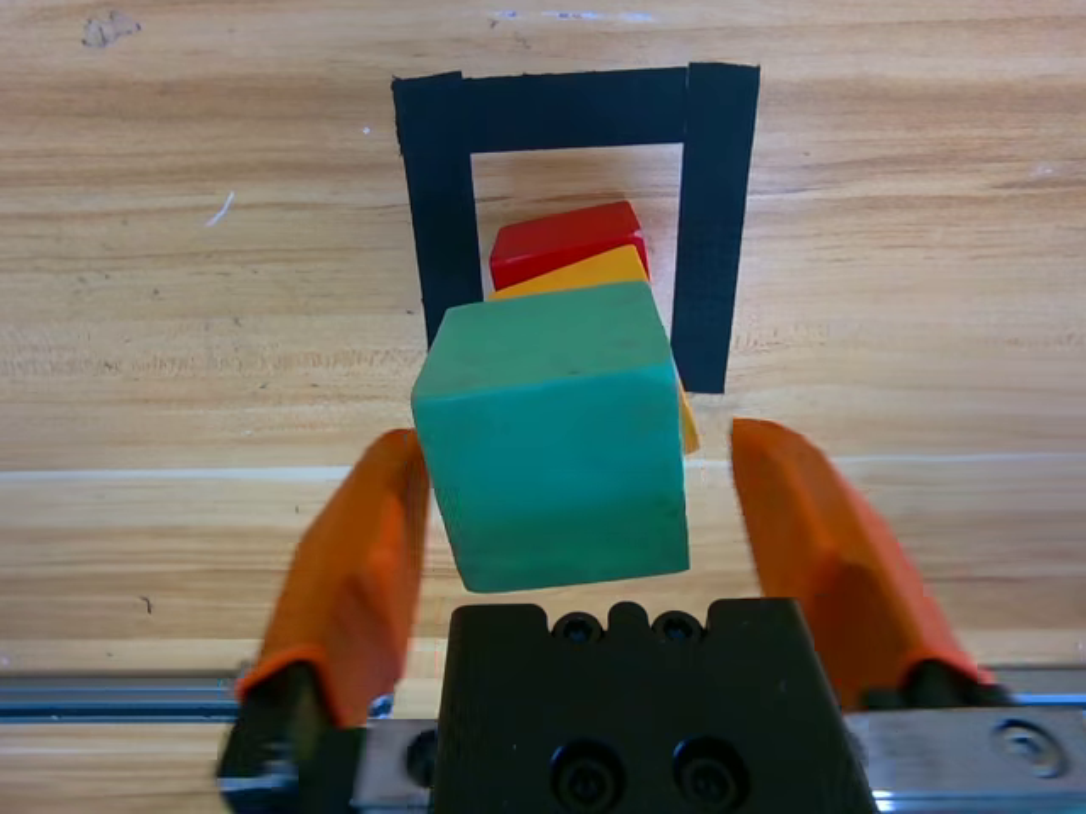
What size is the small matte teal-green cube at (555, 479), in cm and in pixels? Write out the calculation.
Real size ~ 5.8 cm
Edge pixels: (532, 295), (569, 585)
Size in pixels = sqrt((569 - 532)**2 + (585 - 295)**2) = 292 px
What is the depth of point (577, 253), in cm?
17.3
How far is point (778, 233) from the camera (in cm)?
20.5
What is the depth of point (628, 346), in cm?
11.2
